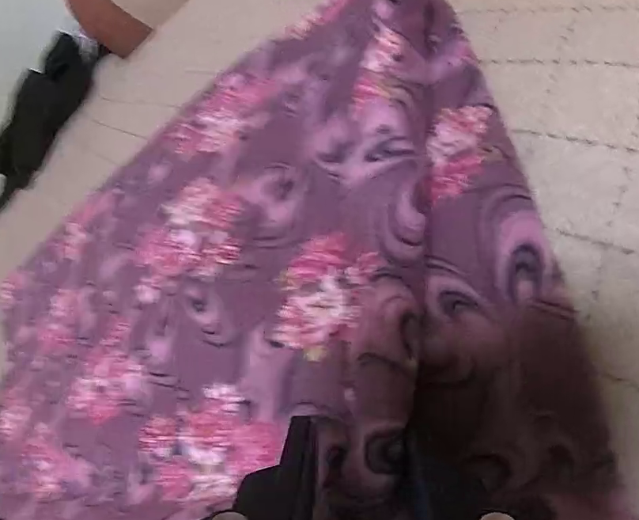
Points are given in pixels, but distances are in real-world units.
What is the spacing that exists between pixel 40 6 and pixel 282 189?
101.7cm

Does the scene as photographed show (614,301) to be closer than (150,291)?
Yes

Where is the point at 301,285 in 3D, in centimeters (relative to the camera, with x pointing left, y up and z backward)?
(0.6, -0.8, -15.9)

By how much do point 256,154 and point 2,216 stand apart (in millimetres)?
901

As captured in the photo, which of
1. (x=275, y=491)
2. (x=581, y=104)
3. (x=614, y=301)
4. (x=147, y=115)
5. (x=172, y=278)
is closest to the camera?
(x=275, y=491)

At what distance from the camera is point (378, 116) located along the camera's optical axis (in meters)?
0.163

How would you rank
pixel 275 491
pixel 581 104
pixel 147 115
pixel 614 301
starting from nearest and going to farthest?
pixel 275 491 < pixel 614 301 < pixel 581 104 < pixel 147 115

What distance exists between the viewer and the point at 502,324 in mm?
124

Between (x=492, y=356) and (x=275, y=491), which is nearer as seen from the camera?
(x=275, y=491)

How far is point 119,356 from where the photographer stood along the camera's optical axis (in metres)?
0.224

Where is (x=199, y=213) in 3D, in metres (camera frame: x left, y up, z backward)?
(0.056, 0.022, -0.222)

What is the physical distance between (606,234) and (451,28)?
0.117 m

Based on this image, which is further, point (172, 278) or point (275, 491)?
point (172, 278)

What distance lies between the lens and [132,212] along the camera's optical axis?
27.5cm

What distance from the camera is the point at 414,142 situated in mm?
155

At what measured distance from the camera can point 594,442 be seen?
0.336ft

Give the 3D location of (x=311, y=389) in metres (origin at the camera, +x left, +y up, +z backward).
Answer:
(0.003, -0.038, -0.141)

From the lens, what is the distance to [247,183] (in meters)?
0.207

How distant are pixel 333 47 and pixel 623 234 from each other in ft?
0.485

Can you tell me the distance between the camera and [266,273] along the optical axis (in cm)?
17.5

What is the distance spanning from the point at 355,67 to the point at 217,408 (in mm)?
140

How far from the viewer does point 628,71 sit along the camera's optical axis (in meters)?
0.131

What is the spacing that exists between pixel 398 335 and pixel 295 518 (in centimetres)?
6.2
